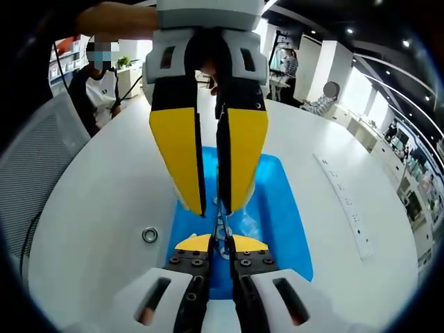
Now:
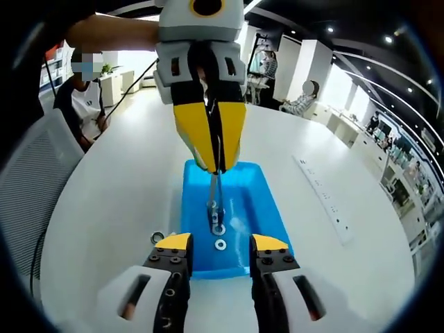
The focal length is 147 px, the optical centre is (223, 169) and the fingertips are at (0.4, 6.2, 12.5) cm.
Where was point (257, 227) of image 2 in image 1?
[271, 232]
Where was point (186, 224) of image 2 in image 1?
[181, 222]
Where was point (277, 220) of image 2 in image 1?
[297, 225]
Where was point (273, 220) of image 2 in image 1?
[291, 225]
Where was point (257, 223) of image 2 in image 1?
[271, 227]
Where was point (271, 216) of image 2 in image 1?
[290, 220]
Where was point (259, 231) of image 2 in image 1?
[272, 236]
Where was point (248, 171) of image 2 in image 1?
[266, 165]
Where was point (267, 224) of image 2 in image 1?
[283, 229]
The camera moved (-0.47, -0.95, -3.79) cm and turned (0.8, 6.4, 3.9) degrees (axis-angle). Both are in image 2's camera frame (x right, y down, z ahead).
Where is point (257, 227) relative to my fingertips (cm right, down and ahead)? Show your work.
Match in image 1: (271, 232)
Lens distortion: small
With the camera's turn undone = (271, 232) rotated by (-0.8, -6.4, -3.9) degrees = (258, 230)
Disparity in y = 230 - 227 = 3 px, too small to triangulate
Depth ≈ 20.3 cm
Right of the camera ≈ 5.2 cm
Down from the camera ≈ 8.8 cm
Offset = (right, down, depth) - fingertips = (5.2, 8.8, 20.3) - (0.4, 6.2, 12.5) = (4.8, 2.6, 7.8) cm
Between the fingers? no
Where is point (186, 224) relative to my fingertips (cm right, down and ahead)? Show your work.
Match in image 1: (181, 222)
Lens distortion: small
With the camera's turn undone = (181, 222) rotated by (-0.8, -6.4, -3.9) degrees = (166, 230)
Disparity in x = 166 - 186 = -20 px
Pixels from centre = 166 - 223 = -57 px
Depth = (focal length * move right - pixels from centre * move ahead) / disparity = (147 * (-0.47) - (-57) * (-3.79)) / (-20) = (-69.09 - 216.03) / (-20) = -285.12 / (-20) = 14.3 cm
Right of the camera ≈ -3.8 cm
Down from the camera ≈ 5.7 cm
Offset = (right, down, depth) - fingertips = (-3.8, 5.7, 14.3) - (0.4, 6.2, 12.5) = (-4.2, -0.5, 1.8) cm
Between the fingers? no
